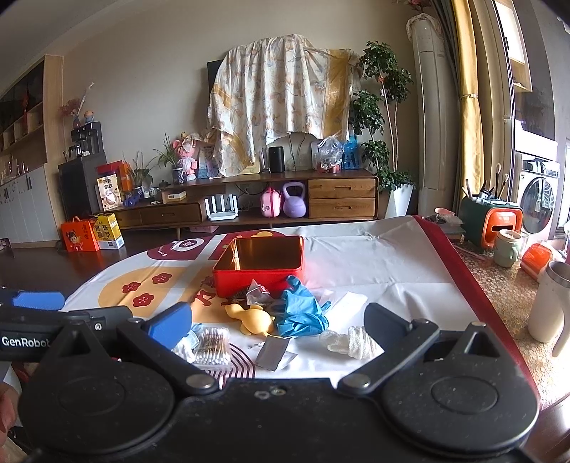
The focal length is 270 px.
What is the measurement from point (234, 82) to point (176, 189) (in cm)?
100.2

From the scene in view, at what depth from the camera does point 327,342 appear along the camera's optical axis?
361 mm

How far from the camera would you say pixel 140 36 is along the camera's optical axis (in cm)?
173.9

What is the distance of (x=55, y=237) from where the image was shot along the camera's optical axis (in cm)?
229.8

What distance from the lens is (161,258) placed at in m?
0.743

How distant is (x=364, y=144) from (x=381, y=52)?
77.8 centimetres

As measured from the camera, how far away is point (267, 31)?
1702mm

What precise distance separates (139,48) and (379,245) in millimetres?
2734

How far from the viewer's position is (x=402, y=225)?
0.735 meters

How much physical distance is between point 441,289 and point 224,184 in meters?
1.773

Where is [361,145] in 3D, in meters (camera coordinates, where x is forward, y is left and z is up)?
(2.003, -0.674, 0.796)

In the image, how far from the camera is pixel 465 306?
0.421 m

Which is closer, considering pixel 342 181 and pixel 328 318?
pixel 328 318

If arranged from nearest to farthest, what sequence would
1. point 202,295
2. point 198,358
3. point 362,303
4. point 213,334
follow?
point 198,358 → point 213,334 → point 362,303 → point 202,295

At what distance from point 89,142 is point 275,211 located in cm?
210.4

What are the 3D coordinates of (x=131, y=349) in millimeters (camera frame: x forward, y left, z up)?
(71, 48, -34)

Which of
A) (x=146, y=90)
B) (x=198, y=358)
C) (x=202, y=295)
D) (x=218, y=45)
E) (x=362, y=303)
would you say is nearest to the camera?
(x=198, y=358)

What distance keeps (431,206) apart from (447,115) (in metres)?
0.714

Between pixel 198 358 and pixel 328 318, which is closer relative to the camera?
pixel 198 358

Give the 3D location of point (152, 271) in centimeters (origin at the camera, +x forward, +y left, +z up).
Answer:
(66.2, 34.5, -7.9)

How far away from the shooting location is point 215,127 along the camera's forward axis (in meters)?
1.933

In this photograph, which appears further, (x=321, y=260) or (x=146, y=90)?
(x=146, y=90)

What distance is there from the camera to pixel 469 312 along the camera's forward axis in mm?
405
